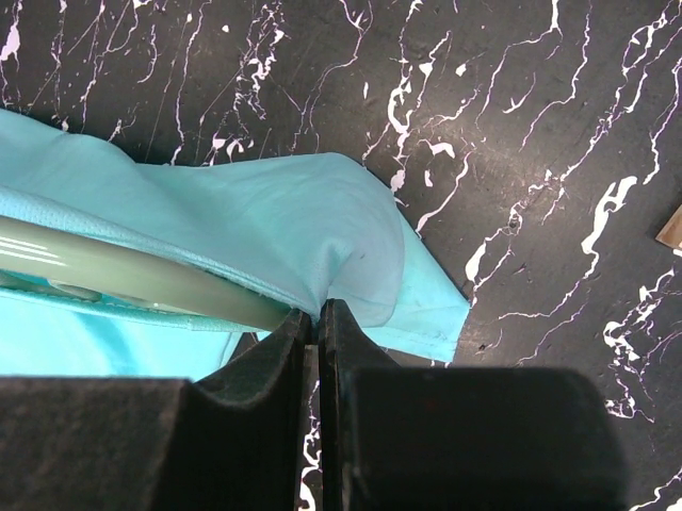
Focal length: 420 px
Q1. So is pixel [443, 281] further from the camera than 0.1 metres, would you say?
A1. Yes.

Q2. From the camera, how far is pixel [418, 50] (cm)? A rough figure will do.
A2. 26

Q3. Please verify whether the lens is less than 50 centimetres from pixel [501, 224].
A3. Yes.

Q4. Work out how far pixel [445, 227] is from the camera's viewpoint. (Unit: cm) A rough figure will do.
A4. 28

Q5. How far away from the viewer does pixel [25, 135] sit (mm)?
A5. 303

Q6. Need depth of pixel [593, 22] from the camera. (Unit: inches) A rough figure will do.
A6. 9

